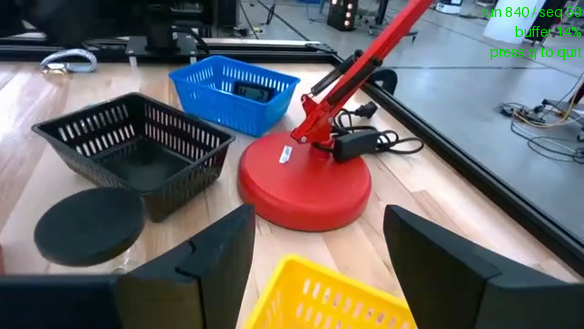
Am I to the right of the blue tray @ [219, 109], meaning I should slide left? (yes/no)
yes
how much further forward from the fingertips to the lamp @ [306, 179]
around 18.5 cm
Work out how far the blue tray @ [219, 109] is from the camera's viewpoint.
around 39.4 cm
